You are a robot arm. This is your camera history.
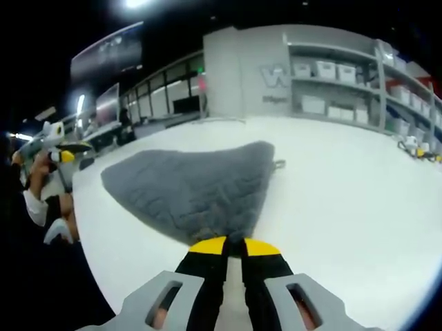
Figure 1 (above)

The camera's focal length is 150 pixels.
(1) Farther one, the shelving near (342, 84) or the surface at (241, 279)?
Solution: Out of the shelving near (342, 84) and the surface at (241, 279), the one further from the camera is the shelving near (342, 84).
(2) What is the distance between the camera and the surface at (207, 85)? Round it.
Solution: From the lens, the surface at (207, 85) is about 260 centimetres away.
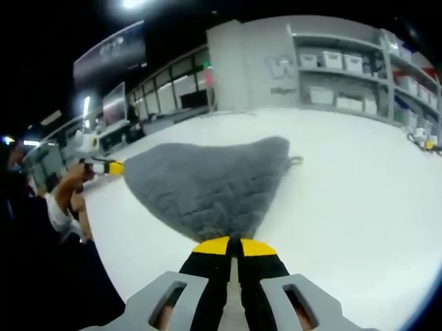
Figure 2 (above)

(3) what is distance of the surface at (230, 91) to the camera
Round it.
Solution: The scene depth at the surface at (230, 91) is 253 centimetres.
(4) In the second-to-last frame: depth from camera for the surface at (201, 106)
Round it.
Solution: As far as I can tell, the surface at (201, 106) is 274 centimetres from the camera.
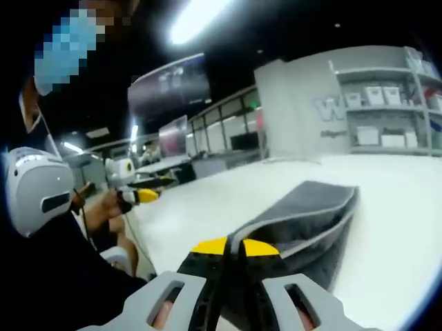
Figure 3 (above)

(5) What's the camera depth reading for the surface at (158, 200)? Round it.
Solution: The surface at (158, 200) has a depth from the camera of 54 centimetres.
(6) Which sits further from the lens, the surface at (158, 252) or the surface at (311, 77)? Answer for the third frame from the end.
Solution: In terms of distance to the camera, between the surface at (311, 77) and the surface at (158, 252) the larger belongs to the surface at (311, 77).
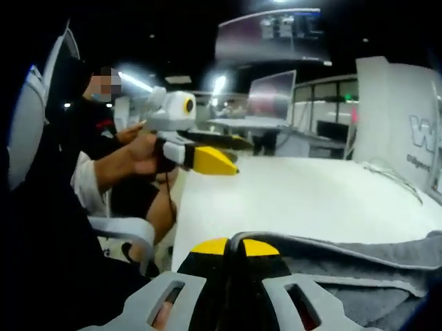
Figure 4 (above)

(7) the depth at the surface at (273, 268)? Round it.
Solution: In camera coordinates, the surface at (273, 268) has a depth of 6 centimetres.
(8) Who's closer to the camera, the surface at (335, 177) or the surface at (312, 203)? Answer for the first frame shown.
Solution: Of the surface at (335, 177) and the surface at (312, 203), the lower depth value goes to the surface at (312, 203).
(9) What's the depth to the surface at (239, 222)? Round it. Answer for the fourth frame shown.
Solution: The surface at (239, 222) has a depth from the camera of 19 centimetres.
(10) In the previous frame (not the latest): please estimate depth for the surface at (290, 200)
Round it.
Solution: The range from the camera to the surface at (290, 200) is 29 centimetres.
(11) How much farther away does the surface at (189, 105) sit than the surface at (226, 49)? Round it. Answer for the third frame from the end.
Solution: The distance from the camera to the surface at (189, 105) minus the distance to the surface at (226, 49) comes out to 126 centimetres.
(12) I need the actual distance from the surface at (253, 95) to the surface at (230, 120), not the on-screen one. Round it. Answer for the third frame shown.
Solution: The surface at (230, 120) lies at a distance from the surface at (253, 95) of about 117 centimetres.
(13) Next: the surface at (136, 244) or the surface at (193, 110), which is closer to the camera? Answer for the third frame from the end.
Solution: Measured from the camera, the closer of the surface at (136, 244) and the surface at (193, 110) is the surface at (136, 244).
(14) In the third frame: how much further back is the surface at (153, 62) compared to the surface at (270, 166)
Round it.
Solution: How much farther the surface at (153, 62) is than the surface at (270, 166) from the camera: 104 centimetres.
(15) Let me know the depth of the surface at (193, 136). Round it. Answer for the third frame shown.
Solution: Looking through the camera, the surface at (193, 136) is about 604 centimetres away.
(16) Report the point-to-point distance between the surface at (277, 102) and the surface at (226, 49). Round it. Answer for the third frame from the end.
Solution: Between the surface at (277, 102) and the surface at (226, 49), the distance is 148 centimetres.
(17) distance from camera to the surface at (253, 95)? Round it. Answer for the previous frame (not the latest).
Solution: The distance from the camera to the surface at (253, 95) is 357 centimetres.
